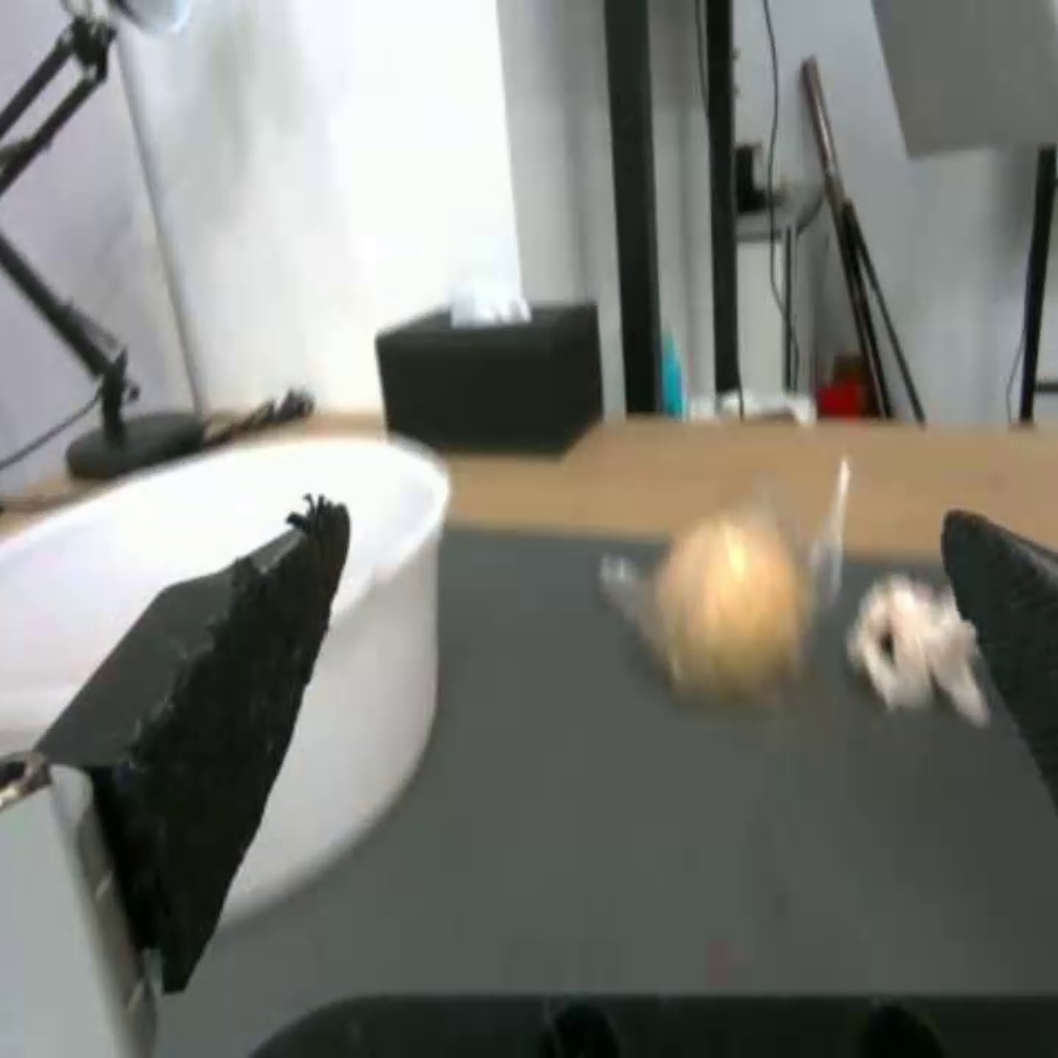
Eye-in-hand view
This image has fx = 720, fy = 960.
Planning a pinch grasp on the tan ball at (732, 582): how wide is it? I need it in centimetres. Probably around 7.5 cm.
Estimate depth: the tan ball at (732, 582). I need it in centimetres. Depth: 34.9 cm.
